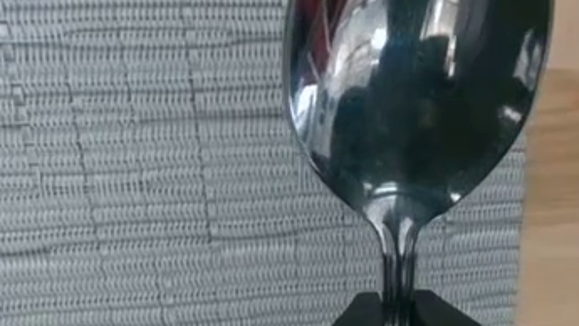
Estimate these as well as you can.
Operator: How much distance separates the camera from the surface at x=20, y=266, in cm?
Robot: 12.6 centimeters
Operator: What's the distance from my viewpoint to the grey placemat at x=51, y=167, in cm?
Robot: 12.2 centimeters
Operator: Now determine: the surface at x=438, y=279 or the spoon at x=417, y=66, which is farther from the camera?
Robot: the surface at x=438, y=279
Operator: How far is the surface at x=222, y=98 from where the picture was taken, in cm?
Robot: 12.0 centimeters
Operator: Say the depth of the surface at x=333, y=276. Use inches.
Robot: 5.1 inches
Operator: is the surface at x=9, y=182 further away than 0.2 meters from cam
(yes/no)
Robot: no
